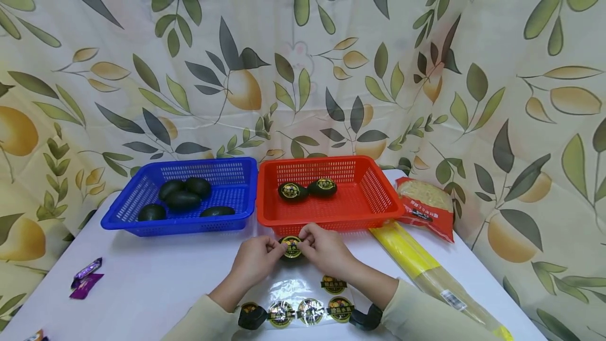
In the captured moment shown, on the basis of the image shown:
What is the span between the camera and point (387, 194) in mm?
576

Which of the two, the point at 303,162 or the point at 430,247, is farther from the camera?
the point at 303,162

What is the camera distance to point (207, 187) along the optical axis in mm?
697

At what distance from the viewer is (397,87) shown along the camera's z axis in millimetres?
623

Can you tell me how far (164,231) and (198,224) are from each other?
0.101 metres

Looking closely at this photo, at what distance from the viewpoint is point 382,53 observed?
565mm

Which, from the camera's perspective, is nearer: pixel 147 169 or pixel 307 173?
pixel 147 169

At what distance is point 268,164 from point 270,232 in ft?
0.717

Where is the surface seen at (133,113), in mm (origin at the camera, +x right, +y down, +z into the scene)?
(-413, -166, 588)

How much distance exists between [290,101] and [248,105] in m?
0.112

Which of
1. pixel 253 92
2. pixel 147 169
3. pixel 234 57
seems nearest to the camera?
pixel 234 57

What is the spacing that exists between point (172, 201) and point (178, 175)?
111 mm

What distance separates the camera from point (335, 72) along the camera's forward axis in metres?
0.561

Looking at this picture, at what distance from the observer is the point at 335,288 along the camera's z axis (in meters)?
0.481

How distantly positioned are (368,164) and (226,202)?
45.3 centimetres

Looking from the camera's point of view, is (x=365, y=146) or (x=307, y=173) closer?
(x=365, y=146)

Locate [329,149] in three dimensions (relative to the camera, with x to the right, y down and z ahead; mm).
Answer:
(115, -74, 725)

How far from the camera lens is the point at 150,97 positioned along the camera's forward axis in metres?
0.566

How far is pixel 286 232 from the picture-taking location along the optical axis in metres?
0.578

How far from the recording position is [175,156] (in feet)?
2.304

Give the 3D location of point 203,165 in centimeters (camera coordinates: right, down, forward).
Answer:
(-28.9, -1.9, 72.8)

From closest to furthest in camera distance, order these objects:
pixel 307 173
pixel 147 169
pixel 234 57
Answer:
1. pixel 234 57
2. pixel 147 169
3. pixel 307 173

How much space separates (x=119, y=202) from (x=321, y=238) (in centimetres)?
51.5
